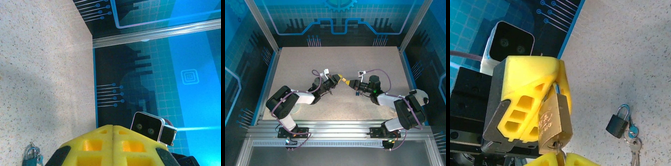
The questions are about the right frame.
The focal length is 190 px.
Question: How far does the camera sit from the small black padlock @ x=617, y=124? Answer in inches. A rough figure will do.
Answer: About 11 inches.

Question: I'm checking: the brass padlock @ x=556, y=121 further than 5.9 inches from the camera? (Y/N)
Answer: N.

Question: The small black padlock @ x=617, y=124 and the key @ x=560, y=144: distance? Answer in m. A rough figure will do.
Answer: About 0.21 meters.

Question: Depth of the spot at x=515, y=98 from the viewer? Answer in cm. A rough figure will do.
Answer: About 12 centimeters.

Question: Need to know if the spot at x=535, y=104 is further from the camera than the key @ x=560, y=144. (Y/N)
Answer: Y.

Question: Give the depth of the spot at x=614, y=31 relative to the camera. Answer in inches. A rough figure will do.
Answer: About 17 inches.

